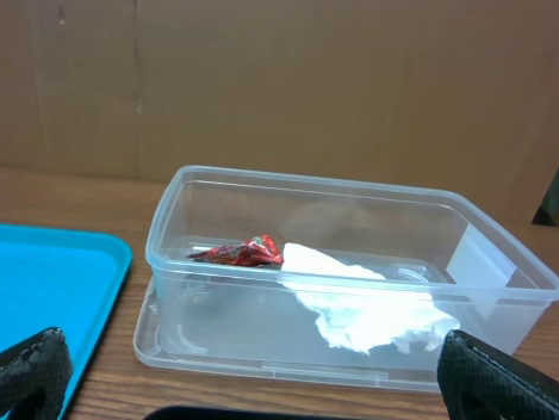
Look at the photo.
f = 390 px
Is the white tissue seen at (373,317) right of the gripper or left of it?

Right

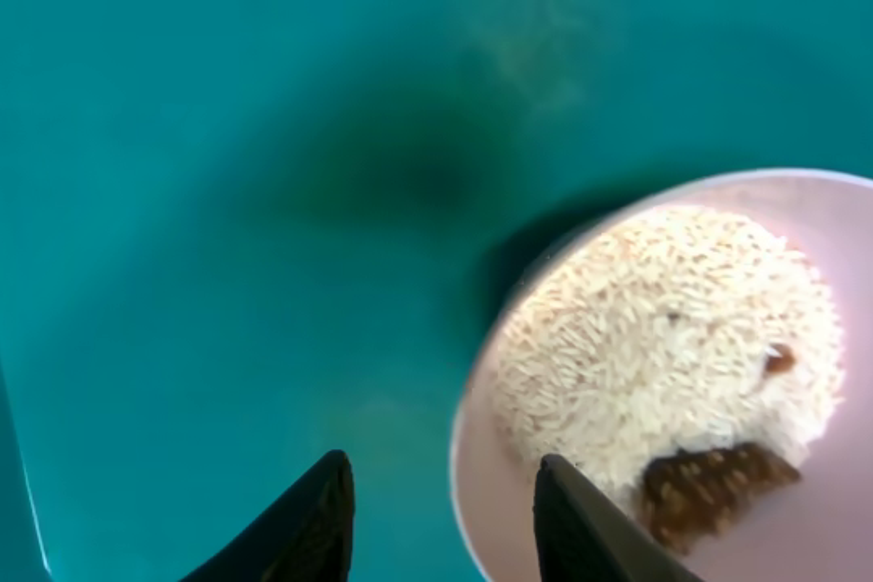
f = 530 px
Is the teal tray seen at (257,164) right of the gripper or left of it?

Left

